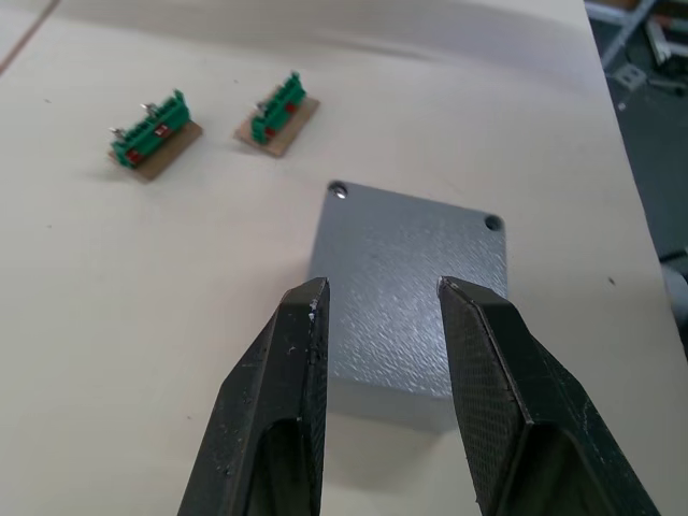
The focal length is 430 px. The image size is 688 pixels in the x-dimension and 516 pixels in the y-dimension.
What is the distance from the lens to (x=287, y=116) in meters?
0.246

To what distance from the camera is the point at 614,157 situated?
0.285 m

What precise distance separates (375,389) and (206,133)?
0.591ft

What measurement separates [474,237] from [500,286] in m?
0.021

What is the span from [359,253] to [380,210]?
0.020 metres

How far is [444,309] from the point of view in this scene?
9.7 cm

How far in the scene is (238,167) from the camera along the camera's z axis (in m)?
0.235

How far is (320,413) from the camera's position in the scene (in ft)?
0.233

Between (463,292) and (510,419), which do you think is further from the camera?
(463,292)

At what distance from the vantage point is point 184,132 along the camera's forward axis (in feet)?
0.762

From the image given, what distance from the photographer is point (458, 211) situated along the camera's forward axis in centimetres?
16.2

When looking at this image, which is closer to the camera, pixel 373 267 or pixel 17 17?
pixel 373 267

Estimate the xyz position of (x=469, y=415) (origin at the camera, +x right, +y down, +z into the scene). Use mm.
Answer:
(23, 29, 78)

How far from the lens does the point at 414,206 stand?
0.160 meters

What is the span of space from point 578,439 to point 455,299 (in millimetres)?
36

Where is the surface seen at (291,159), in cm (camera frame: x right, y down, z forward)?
(-3.0, -5.6, 24.2)

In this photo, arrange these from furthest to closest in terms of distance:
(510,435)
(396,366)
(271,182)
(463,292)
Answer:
(271,182) → (396,366) → (463,292) → (510,435)
